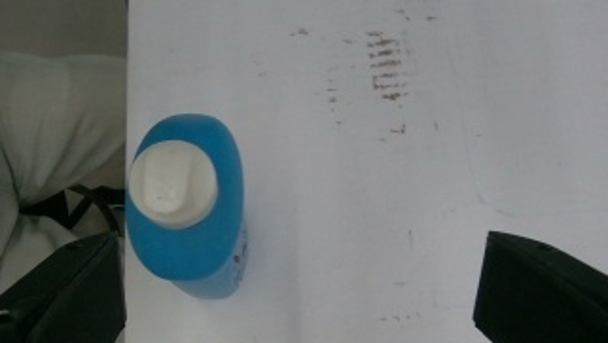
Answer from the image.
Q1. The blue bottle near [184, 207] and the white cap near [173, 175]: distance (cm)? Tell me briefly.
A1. distance from the blue bottle near [184, 207] to the white cap near [173, 175] is roughly 1.2 cm

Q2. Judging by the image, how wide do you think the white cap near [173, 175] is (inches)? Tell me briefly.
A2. The span of the white cap near [173, 175] from edge to edge is 1.3 in.

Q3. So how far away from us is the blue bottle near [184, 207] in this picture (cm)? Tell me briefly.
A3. The depth of the blue bottle near [184, 207] is 14.8 cm.

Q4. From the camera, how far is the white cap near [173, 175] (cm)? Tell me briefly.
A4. The camera sees the white cap near [173, 175] at a depth of 14.7 cm.

